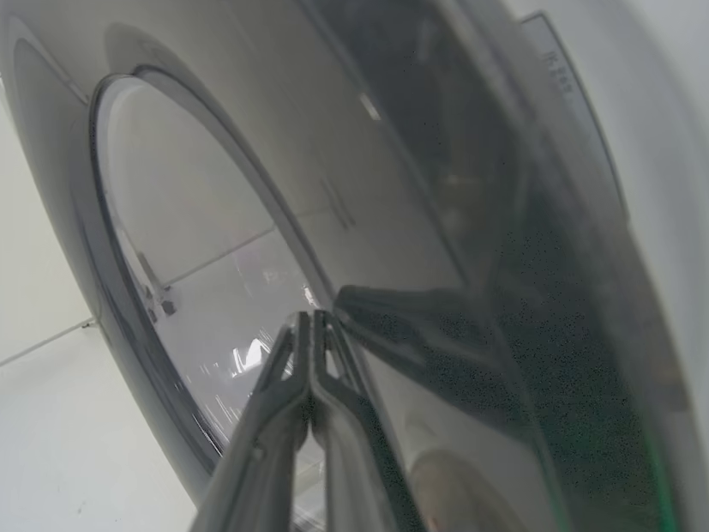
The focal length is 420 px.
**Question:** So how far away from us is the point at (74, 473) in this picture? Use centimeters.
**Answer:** about 98.0 cm

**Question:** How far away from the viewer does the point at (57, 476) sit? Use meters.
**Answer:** about 0.980 m

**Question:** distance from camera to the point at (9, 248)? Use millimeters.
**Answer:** about 1649 mm

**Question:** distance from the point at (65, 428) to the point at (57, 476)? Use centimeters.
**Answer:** about 24.3 cm

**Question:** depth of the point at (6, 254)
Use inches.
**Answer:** about 64.8 in

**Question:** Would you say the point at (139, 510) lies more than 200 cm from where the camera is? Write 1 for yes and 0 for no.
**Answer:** 0

